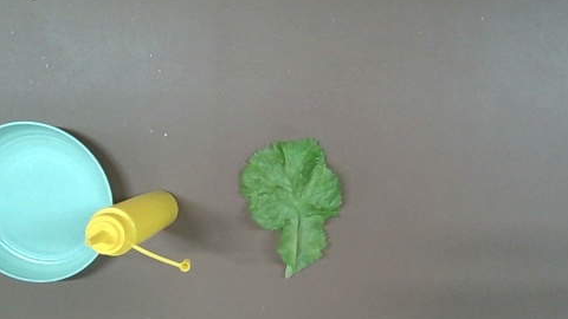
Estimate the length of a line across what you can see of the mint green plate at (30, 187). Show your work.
Actual span ≈ 19.5 cm
Edges: (8, 275), (50, 127)
Span in pixels = √((50 − 8)² + (275 − 127)²) = 154 px
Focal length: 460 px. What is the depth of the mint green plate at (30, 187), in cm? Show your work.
Distance = focal length × actual span ÷ span in pixels = 460 × 19.5 ÷ 154 = 58.2 cm
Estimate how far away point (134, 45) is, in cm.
54.3
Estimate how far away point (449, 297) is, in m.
0.576
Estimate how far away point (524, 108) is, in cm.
54.0
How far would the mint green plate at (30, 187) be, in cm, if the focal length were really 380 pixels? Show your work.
Distance = focal length × actual span ÷ span in pixels = 380 × 19.5 ÷ 154 = 48.1 cm
